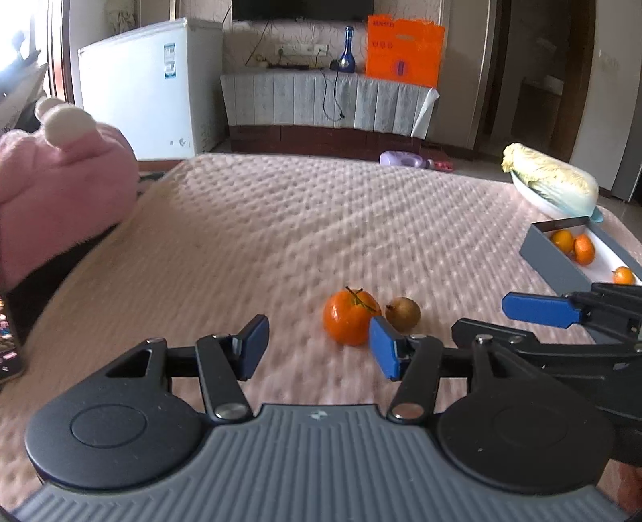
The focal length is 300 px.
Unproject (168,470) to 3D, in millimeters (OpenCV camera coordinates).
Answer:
(-29, 41, 39)

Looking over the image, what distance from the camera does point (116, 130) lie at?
0.293 m

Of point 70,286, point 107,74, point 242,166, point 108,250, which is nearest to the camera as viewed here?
point 70,286

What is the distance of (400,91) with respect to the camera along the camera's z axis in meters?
1.420

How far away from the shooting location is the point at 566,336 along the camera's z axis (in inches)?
7.92

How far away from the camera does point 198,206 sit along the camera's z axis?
0.337 m

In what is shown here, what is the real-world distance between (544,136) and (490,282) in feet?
10.231

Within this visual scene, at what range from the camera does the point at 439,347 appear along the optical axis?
0.316 ft

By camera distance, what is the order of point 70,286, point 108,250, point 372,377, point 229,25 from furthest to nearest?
1. point 229,25
2. point 108,250
3. point 70,286
4. point 372,377

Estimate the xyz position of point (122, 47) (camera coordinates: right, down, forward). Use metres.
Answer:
(-1.092, -1.121, 1.077)

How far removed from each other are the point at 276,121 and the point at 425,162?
899mm

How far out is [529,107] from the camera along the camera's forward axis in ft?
7.935

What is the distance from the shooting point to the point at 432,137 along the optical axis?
193.2cm

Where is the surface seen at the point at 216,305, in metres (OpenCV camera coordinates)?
(-0.081, 0.042, 0.220)

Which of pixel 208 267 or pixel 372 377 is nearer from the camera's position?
pixel 372 377

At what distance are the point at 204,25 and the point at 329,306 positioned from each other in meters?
1.804

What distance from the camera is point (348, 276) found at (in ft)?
0.845

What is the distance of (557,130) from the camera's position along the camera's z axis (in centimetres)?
189.6

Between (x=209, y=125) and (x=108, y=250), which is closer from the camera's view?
(x=108, y=250)

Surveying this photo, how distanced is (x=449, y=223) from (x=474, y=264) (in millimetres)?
79

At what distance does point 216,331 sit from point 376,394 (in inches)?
4.65

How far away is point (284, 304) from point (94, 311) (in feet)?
0.549

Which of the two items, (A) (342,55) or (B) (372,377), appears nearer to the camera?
(B) (372,377)
